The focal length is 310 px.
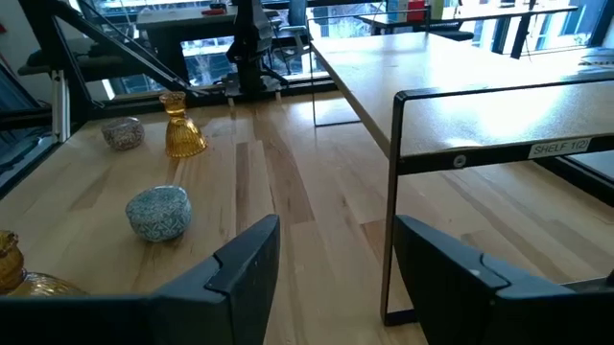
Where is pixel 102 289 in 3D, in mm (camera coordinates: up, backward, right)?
(-109, -284, -196)

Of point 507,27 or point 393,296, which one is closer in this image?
point 393,296

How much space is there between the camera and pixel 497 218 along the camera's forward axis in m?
0.338

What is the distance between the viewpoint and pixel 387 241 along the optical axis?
0.202 m

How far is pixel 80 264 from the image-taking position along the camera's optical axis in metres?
0.313

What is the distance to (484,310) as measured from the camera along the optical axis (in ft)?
0.197

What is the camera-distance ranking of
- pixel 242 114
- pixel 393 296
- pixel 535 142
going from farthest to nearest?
pixel 242 114 > pixel 393 296 > pixel 535 142

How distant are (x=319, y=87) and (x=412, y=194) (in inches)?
17.42

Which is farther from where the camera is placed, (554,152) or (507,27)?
(507,27)

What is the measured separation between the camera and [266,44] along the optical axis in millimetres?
678

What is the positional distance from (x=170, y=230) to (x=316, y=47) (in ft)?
1.052

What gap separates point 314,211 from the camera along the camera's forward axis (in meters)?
0.367

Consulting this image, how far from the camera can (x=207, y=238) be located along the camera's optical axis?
1.110 feet

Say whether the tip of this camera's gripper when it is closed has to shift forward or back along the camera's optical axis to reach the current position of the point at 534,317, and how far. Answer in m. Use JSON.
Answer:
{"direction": "back", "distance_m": 0.061}

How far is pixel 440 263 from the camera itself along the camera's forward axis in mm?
75

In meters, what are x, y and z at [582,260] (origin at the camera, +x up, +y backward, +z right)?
(-0.082, -0.284, 0.249)

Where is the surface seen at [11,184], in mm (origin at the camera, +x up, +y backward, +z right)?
(-18, -452, -446)

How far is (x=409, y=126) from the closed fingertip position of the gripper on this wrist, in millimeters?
105

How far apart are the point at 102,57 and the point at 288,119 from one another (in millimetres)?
676

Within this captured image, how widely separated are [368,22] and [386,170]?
241.5 centimetres

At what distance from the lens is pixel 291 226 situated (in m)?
0.346

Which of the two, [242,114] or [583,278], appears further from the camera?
[242,114]

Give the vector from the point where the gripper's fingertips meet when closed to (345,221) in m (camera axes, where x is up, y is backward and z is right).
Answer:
(-0.037, -0.240, 0.026)

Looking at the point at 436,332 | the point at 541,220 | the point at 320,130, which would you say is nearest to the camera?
the point at 436,332

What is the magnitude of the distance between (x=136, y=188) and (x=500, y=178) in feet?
1.611

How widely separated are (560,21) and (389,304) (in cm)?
480.7

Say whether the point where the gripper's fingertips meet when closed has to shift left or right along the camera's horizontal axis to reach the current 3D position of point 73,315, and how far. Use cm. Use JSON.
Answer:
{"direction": "left", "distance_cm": 3.7}
